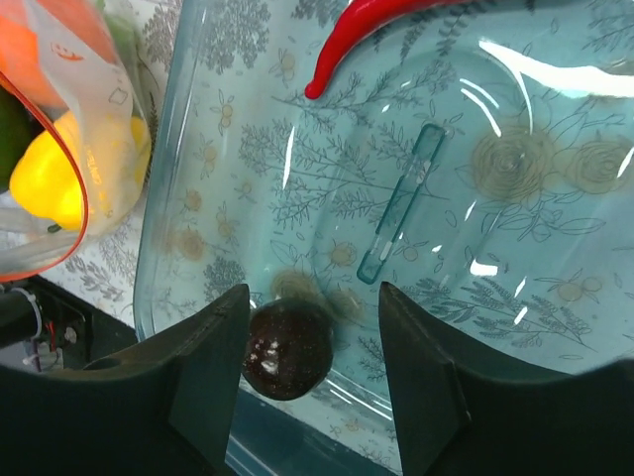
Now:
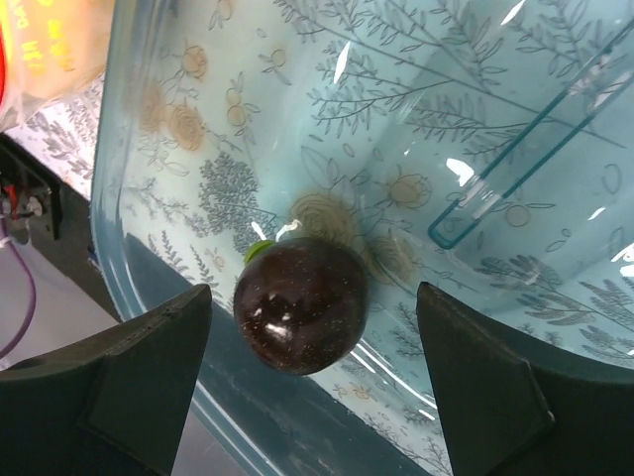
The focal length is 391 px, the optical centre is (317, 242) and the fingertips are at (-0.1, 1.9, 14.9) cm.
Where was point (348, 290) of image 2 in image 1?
[312, 324]
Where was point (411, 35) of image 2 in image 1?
[320, 161]
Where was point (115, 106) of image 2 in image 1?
[148, 237]
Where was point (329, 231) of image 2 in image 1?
[299, 295]
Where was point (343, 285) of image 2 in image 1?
[308, 321]
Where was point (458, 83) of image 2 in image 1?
[353, 183]
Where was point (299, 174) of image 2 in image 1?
[272, 259]
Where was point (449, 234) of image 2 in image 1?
[370, 275]
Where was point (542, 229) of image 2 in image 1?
[427, 258]
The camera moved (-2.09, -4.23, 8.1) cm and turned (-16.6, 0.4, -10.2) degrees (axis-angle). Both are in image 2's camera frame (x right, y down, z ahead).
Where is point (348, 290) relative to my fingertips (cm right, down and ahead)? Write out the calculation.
Match in image 1: (312, 324)
Lens distortion: small
Without the rotation = (312, 324) rotated by (16.6, -0.4, 10.2) degrees = (305, 208)
Shift in y = 208 - 290 = -82 px
Pixels from centre = 208 - 242 = -34 px
Depth = (focal length * move down - pixels from centre * move ahead) / shift = (391 * (-4.23) - (-34) * 8.1) / (-82) = (-1653.93 - (-275.4)) / (-82) = -1378.53 / (-82) = 16.8 cm
Right of the camera = (x - centre x) * depth / focal length = (348 - 317) * 16.8 / 391 = 1.3 cm
Down from the camera = (y - centre y) * depth / focal length = (290 - 242) * 16.8 / 391 = 2.1 cm
Offset = (right, down, depth) - fingertips = (1.3, 2.1, 16.8) - (-0.1, 1.9, 14.9) = (1.4, 0.2, 1.9) cm
Between the fingers? maybe
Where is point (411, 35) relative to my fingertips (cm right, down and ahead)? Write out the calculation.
Match in image 1: (320, 161)
Lens distortion: small
Without the rotation = (320, 161) rotated by (16.6, -0.4, 10.2) degrees = (344, 34)
Shift in x = 344 - 411 = -67 px
Pixels from centre = 344 - 317 = 27 px
Depth = (focal length * move right - pixels from centre * move ahead) / shift = (391 * (-2.09) - 27 * 8.1) / (-67) = (-817.19 - 218.7) / (-67) = -1035.89 / (-67) = 15.5 cm
Right of the camera = (x - centre x) * depth / focal length = (411 - 317) * 15.5 / 391 = 3.7 cm
Down from the camera = (y - centre y) * depth / focal length = (35 - 242) * 15.5 / 391 = -8.2 cm
Offset = (right, down, depth) - fingertips = (3.7, -8.2, 15.5) - (-0.1, 1.9, 14.9) = (3.8, -10.1, 0.6) cm
Between the fingers? no
